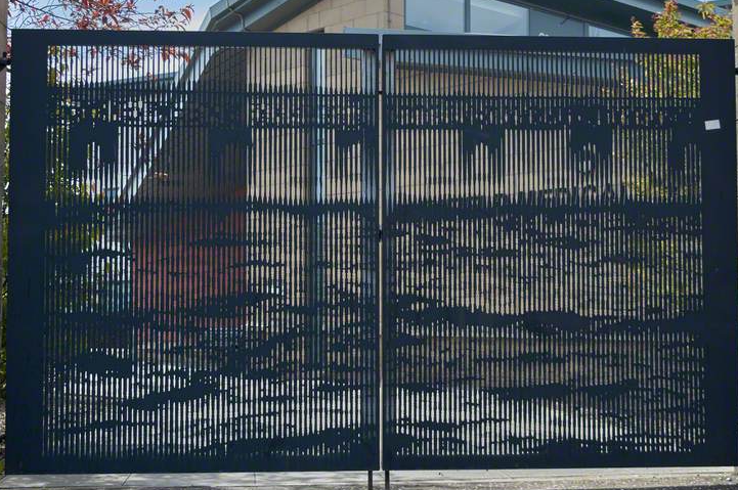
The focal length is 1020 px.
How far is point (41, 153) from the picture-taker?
777 centimetres

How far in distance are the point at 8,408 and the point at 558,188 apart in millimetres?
4515

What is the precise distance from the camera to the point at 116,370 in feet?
25.4

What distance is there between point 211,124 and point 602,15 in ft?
46.4

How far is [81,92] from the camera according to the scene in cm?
787

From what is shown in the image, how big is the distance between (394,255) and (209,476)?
259cm

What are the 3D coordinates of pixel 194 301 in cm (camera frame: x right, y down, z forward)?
(-133, 43, 778)

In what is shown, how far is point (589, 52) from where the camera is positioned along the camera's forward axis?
319 inches

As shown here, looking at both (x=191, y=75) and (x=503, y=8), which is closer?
(x=191, y=75)

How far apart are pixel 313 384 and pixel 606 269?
245 cm

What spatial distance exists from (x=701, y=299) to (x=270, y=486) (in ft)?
12.3

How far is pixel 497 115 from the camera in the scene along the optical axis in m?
8.00

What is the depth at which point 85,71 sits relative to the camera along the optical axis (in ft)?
25.8

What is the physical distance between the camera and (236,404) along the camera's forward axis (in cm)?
776

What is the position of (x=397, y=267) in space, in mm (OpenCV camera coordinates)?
(222, 174, 7872)

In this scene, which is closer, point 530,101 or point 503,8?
point 530,101

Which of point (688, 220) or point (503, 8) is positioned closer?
point (688, 220)

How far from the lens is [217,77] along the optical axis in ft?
25.9

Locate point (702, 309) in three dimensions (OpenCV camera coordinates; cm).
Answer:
(263, 51, 800)

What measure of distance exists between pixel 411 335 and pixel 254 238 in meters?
1.42

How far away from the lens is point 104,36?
782cm
